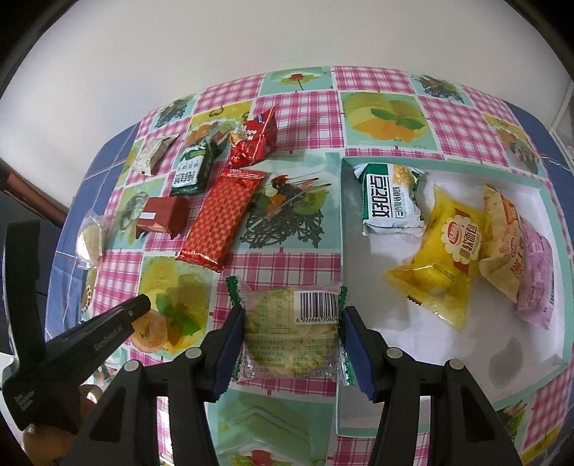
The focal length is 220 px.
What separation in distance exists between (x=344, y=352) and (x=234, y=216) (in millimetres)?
164

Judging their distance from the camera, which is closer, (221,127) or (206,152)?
(206,152)

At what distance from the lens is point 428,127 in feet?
0.691

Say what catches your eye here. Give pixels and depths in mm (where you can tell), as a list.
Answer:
- yellow packet (445, 258): 122 mm
- white tray (442, 345): 142 mm
- green-and-white packet (389, 201): 168 mm
- clear-wrapped cake packet (287, 333)

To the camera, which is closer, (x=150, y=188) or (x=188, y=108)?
(x=150, y=188)

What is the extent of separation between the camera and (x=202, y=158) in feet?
0.773

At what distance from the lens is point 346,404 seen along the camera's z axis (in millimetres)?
145

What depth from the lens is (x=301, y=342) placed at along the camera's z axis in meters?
0.104

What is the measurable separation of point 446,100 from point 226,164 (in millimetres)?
352

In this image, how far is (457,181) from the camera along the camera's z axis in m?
0.178

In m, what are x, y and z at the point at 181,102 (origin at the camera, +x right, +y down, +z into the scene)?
(-0.222, -0.303, 0.329)

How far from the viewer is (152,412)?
0.162 ft

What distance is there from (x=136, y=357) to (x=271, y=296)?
22.1cm

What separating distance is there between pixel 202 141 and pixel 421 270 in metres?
0.323

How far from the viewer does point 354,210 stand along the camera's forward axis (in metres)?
0.197

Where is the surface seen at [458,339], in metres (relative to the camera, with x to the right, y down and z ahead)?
(0.144, 0.075, 0.140)

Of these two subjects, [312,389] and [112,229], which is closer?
[312,389]

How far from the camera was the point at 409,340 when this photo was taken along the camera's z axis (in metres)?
0.152
